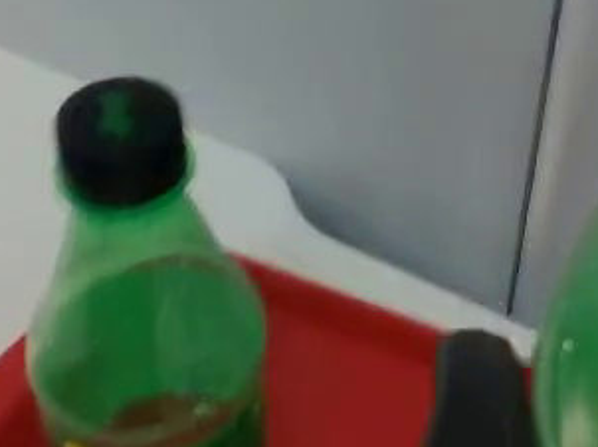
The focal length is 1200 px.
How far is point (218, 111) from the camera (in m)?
0.61
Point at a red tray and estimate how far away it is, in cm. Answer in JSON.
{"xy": [347, 362], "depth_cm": 52.0}
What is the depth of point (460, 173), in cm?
54.4
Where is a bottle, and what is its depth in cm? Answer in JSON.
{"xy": [149, 327], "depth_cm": 30.3}
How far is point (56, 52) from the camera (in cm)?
65.5
